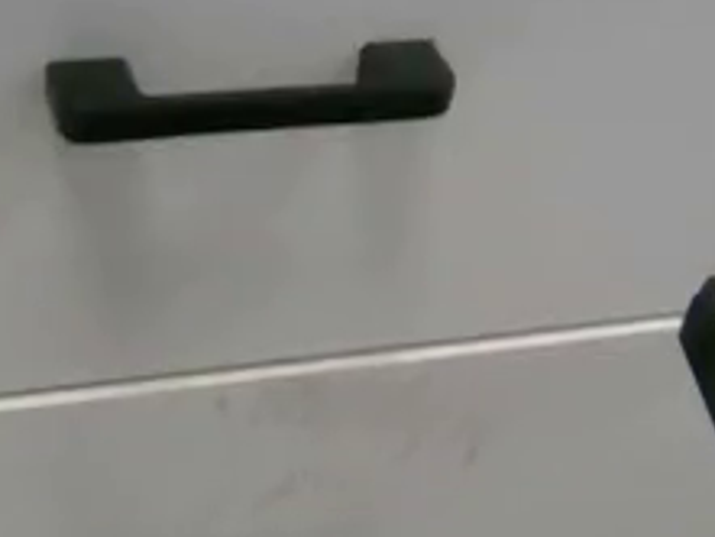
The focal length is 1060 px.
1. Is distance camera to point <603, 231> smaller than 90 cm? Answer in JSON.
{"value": true}
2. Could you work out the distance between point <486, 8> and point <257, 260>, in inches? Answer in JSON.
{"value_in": 3.8}
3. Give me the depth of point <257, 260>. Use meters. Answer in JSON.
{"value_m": 0.329}
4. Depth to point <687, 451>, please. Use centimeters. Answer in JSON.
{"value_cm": 47.9}
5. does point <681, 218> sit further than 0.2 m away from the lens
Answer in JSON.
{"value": true}
